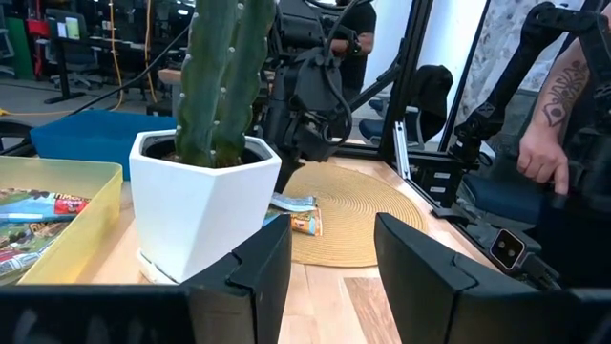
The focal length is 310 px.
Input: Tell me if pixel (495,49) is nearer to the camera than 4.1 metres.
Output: Yes.
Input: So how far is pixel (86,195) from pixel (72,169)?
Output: My estimate is 0.040 metres.
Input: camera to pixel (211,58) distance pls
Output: 0.251 metres.
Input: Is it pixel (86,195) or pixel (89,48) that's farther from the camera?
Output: Pixel (89,48), it's more distant.
